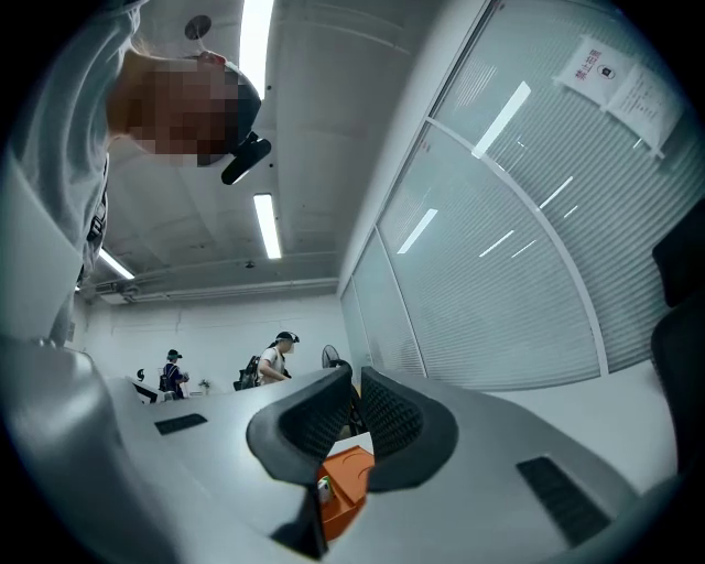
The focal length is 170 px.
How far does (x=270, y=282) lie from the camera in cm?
329.9

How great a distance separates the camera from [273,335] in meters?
3.108

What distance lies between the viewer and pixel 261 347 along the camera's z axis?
2926 mm

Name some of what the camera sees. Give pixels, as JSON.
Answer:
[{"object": "container", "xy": [354, 470]}]

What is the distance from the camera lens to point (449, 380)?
81.5 centimetres
